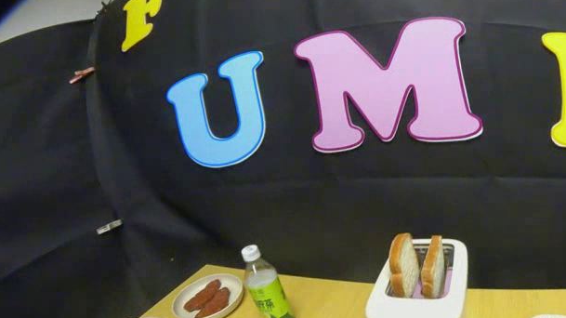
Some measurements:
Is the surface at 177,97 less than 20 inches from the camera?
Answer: No
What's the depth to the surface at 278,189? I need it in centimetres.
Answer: 74.1
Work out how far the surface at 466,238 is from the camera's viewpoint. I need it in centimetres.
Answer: 54.2
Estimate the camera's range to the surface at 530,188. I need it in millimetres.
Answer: 463
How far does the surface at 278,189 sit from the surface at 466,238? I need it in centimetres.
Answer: 45.7
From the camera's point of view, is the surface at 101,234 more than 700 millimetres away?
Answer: Yes
